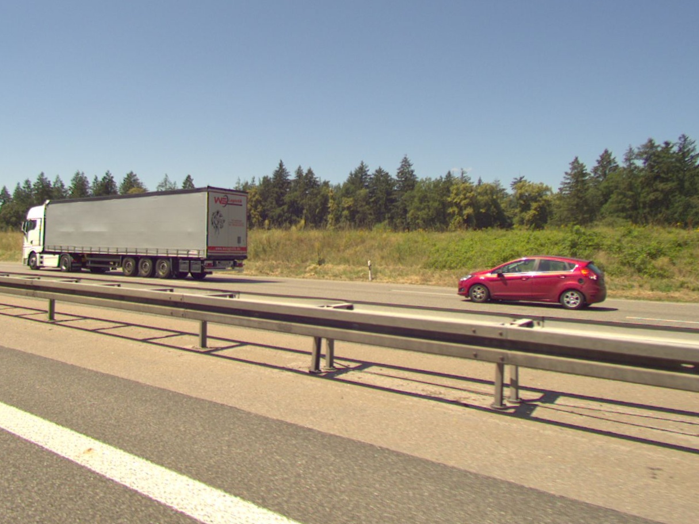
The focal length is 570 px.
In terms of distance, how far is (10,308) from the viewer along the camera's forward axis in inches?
424

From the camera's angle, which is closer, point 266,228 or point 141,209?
point 266,228

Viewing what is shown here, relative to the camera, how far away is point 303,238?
118 feet

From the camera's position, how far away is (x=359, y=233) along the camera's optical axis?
34037 mm

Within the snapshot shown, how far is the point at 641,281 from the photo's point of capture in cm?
1540

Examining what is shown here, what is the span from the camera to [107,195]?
2736 centimetres

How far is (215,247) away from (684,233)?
777 inches

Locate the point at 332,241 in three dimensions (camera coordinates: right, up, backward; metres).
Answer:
(-1.08, 1.19, -34.62)

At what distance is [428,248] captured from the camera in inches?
1205

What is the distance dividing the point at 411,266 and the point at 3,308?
71.0 feet

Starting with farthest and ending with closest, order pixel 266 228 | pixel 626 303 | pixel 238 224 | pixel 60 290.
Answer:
pixel 266 228, pixel 238 224, pixel 626 303, pixel 60 290

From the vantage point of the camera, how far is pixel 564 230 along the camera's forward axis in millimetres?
29001

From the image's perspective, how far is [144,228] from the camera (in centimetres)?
2578

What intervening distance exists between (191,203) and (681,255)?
66.4 feet

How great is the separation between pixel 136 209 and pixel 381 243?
13.6m

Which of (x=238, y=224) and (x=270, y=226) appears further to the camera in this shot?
(x=270, y=226)

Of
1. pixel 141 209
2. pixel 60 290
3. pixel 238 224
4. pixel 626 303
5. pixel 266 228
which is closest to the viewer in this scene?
pixel 60 290

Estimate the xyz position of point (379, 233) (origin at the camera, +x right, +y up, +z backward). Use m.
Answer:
(1.69, 1.65, -33.88)

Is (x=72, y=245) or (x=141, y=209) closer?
(x=141, y=209)

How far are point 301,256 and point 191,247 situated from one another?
1099cm

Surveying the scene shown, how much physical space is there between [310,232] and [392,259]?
730 centimetres

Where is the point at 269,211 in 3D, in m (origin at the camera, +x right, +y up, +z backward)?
(-3.43, 2.10, -24.14)

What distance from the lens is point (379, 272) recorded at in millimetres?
30198
